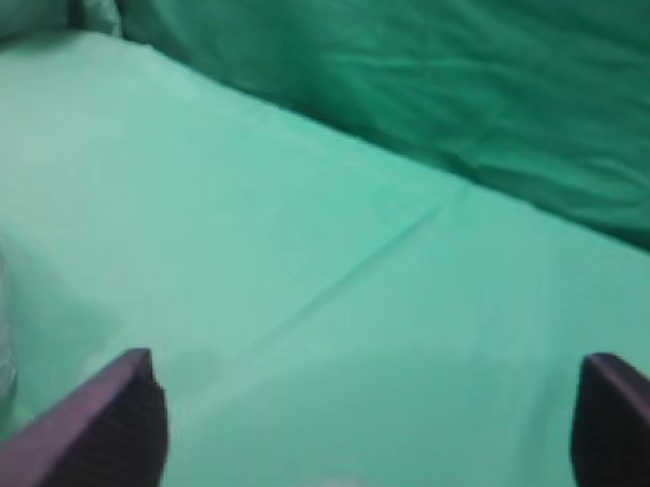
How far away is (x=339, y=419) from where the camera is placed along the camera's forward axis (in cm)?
35.9

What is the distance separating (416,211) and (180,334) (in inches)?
7.96

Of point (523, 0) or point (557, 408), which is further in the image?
point (523, 0)

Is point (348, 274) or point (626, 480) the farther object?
point (348, 274)

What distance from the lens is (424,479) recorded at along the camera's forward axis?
0.33 metres

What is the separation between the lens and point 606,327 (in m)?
0.41

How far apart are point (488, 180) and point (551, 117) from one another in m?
0.08

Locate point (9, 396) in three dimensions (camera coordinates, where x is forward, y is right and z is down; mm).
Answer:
(370, -160, 77)

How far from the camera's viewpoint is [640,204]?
488 millimetres

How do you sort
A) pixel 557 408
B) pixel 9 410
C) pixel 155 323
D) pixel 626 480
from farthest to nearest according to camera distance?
pixel 155 323 > pixel 9 410 > pixel 557 408 > pixel 626 480

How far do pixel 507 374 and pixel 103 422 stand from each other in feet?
1.07

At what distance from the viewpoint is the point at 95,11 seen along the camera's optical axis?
836 millimetres

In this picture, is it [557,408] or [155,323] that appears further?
[155,323]

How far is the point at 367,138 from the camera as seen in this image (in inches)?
25.27

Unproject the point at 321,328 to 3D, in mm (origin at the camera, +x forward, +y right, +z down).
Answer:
(412, -2, 50)

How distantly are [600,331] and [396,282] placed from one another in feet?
0.42

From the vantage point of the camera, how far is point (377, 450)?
13.55 inches

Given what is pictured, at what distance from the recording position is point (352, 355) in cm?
39.6

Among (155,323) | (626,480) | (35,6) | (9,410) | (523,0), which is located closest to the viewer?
(626,480)

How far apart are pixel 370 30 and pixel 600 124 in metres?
0.22

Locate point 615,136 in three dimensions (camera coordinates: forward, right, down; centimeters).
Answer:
(48.4, 21.2, -7.8)

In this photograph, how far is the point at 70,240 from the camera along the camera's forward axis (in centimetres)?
48.5

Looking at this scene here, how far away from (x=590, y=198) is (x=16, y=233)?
0.42m
